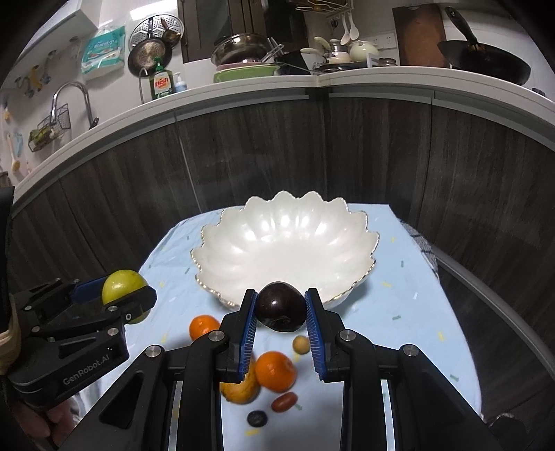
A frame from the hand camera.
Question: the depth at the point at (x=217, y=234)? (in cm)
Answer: 37.2 centimeters.

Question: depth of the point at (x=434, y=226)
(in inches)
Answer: 15.3 inches.

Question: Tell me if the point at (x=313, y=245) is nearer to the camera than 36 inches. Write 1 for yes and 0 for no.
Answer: 1

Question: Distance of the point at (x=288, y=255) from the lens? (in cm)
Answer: 37.6 centimeters.

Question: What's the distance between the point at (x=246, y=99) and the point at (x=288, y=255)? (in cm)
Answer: 43.5 centimeters.

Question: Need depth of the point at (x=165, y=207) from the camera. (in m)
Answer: 0.543 meters.

